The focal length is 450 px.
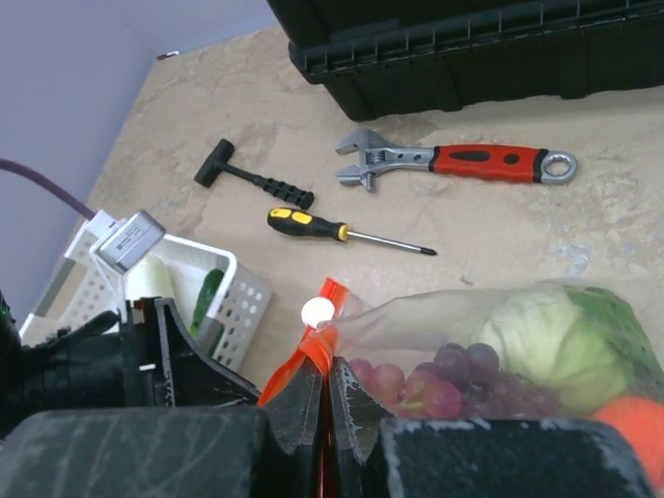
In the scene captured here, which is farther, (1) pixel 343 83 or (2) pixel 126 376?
(1) pixel 343 83

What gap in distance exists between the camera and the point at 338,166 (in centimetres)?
53.9

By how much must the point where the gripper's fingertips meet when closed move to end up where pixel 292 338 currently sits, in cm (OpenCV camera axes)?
(-3.9, 5.5, 31.8)

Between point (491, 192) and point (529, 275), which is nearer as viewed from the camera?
point (529, 275)

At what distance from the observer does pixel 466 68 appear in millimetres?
427

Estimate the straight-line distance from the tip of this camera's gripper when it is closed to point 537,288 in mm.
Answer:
269

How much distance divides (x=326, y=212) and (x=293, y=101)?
0.21 meters

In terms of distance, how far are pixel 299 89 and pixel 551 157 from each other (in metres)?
0.37

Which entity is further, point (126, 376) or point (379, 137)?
point (379, 137)

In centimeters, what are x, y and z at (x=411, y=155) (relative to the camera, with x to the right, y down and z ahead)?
(8.4, -10.0, 48.0)

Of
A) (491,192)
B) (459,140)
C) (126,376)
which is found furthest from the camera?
(459,140)

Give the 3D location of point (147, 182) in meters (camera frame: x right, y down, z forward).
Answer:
(-0.296, -0.108, 0.724)

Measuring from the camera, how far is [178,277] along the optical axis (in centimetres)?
53.9

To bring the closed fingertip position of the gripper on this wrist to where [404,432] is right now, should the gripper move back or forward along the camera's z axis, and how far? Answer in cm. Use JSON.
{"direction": "back", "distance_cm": 11.2}

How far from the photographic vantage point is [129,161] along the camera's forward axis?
2.560 feet

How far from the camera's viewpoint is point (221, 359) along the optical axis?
443 mm

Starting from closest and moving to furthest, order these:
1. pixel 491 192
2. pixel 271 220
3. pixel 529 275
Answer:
1. pixel 529 275
2. pixel 491 192
3. pixel 271 220

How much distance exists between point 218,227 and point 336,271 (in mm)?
201

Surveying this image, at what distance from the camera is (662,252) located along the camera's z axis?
340mm

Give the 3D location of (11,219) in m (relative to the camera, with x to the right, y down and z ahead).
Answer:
(-0.508, -0.047, 0.709)

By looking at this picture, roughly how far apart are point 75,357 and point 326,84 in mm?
363

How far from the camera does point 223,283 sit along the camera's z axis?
42.8 centimetres

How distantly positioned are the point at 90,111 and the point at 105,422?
3.053ft

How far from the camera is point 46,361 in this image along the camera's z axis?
0.909 ft

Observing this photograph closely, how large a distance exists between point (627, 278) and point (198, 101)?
673 millimetres

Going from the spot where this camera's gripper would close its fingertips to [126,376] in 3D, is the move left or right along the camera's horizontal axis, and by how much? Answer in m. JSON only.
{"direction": "left", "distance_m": 0.124}

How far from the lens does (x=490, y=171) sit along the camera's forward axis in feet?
1.39
